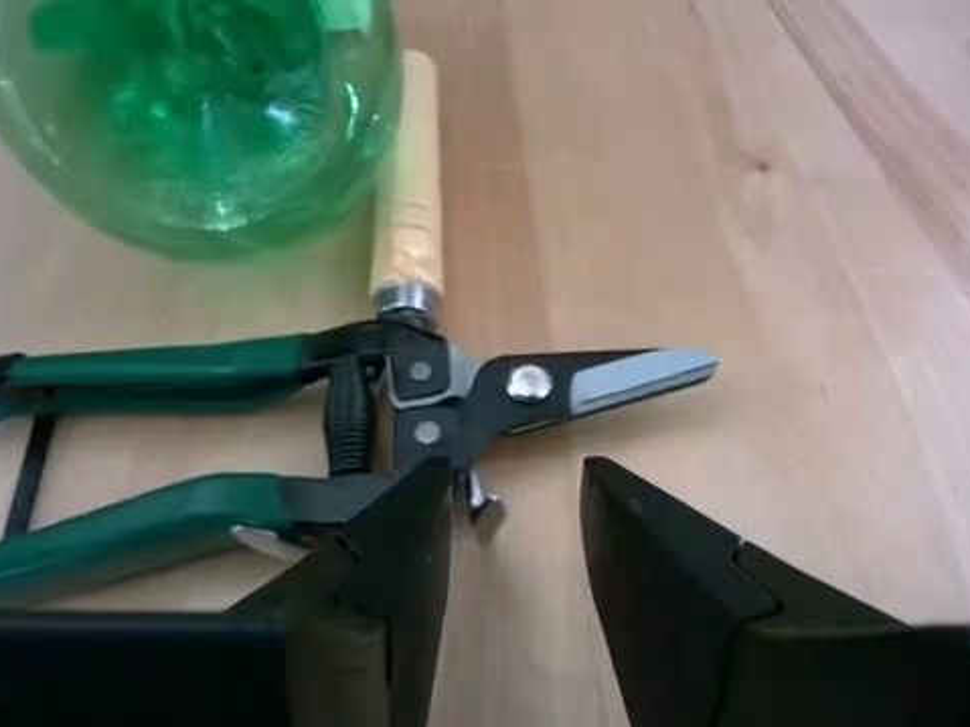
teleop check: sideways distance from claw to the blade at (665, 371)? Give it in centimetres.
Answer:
right 3 cm
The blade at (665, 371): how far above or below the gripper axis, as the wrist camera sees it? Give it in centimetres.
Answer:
up 1 cm
